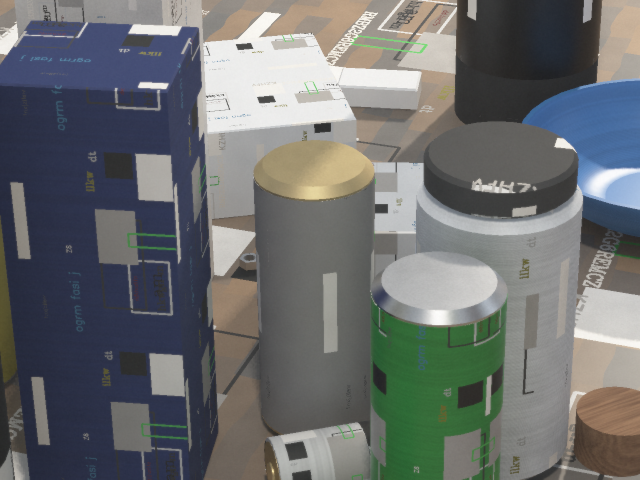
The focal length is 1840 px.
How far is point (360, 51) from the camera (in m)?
1.242
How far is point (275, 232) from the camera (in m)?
0.795
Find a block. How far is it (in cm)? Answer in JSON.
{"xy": [381, 88], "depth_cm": 115.5}
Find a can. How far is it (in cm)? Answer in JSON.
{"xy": [314, 284], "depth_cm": 80.1}
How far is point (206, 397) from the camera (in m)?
0.820
